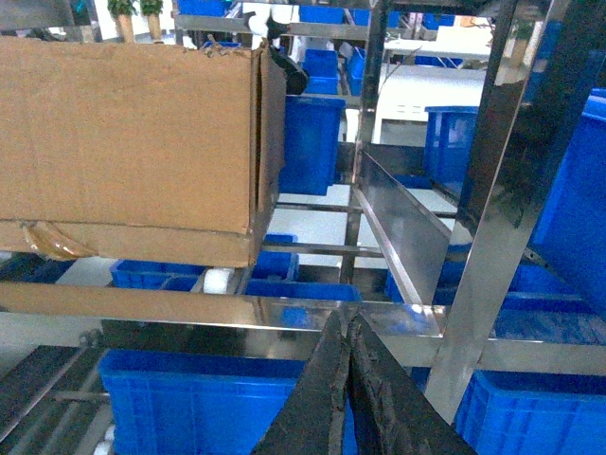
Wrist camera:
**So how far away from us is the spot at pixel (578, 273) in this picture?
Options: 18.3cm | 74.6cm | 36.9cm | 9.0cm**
36.9cm

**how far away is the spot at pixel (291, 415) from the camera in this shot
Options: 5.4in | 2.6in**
2.6in

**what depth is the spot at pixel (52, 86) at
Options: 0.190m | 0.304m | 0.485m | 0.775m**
0.304m

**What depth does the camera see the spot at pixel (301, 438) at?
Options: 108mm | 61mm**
61mm

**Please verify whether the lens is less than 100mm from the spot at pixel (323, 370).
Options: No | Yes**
Yes

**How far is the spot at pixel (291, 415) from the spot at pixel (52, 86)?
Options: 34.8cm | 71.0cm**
34.8cm

